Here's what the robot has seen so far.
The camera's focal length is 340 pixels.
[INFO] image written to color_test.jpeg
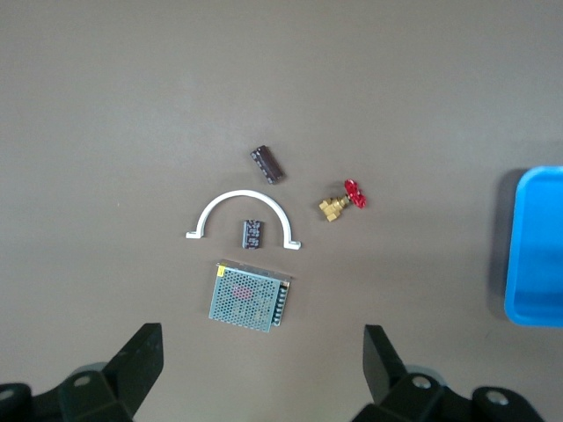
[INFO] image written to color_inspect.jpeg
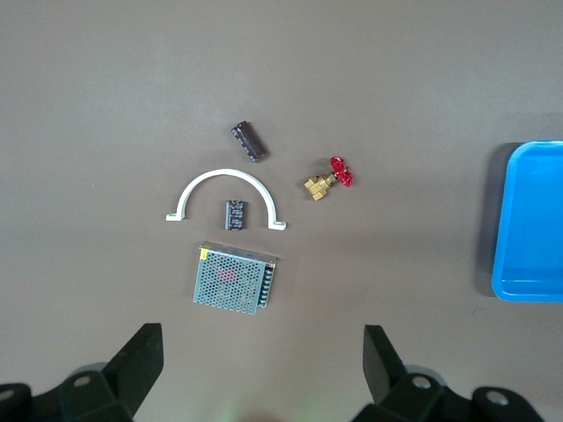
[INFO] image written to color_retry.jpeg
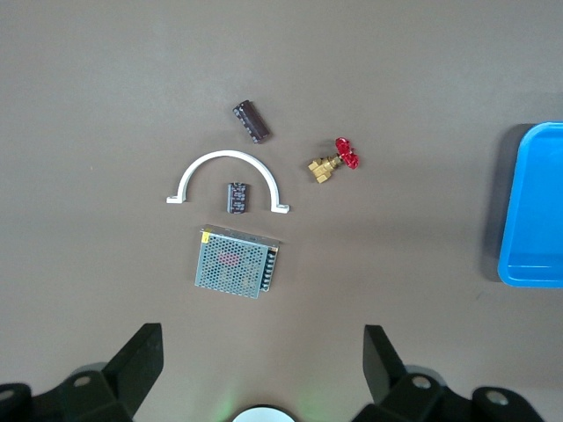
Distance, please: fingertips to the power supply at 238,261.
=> 40.4 cm
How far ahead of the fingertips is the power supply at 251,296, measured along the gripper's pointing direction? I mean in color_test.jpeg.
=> 41.4 cm
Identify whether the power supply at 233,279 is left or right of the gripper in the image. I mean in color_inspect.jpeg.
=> Left
